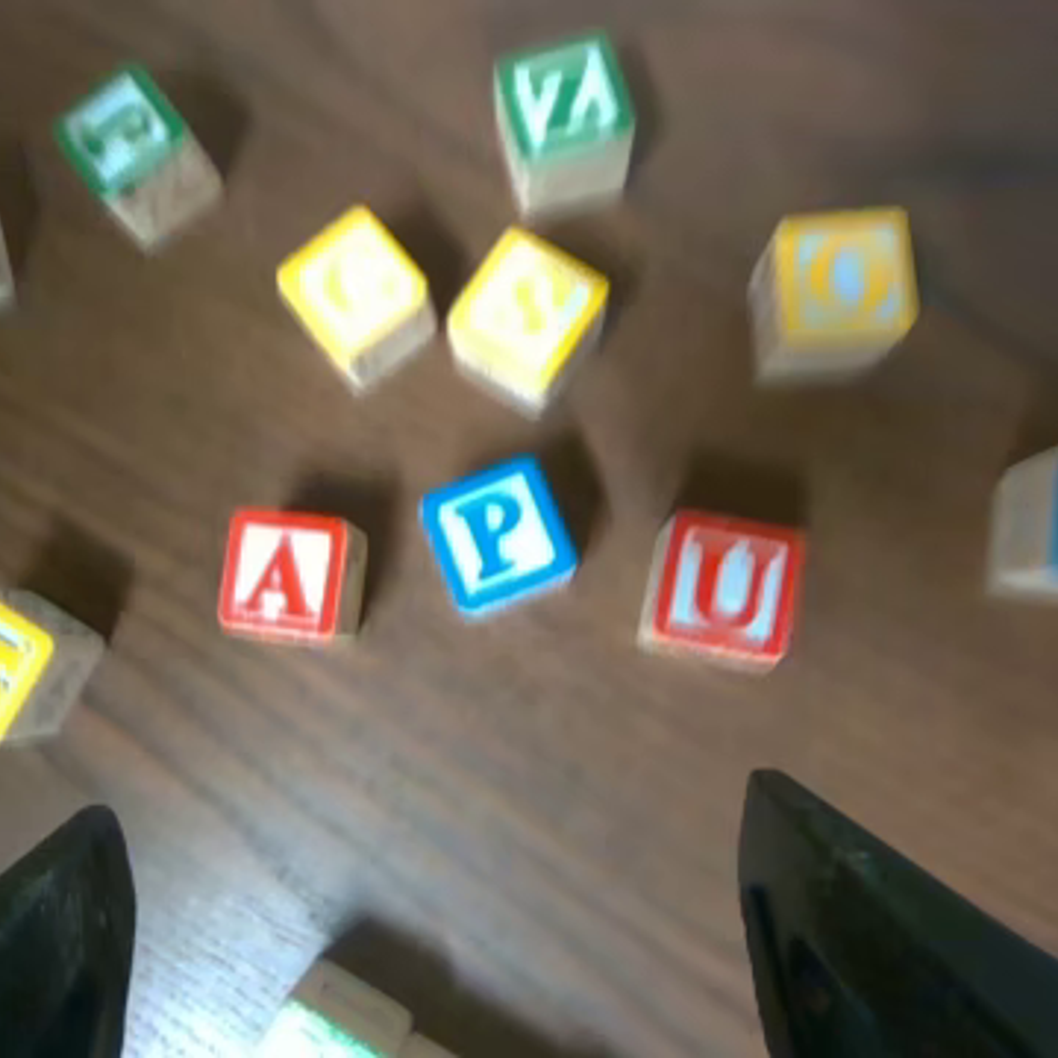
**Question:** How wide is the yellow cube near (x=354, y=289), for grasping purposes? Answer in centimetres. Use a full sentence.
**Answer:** The yellow cube near (x=354, y=289) has a width of 3.1 cm.

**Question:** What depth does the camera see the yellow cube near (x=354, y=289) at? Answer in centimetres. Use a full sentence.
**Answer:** Relative to the camera, the yellow cube near (x=354, y=289) sits at a depth of 24.2 cm.

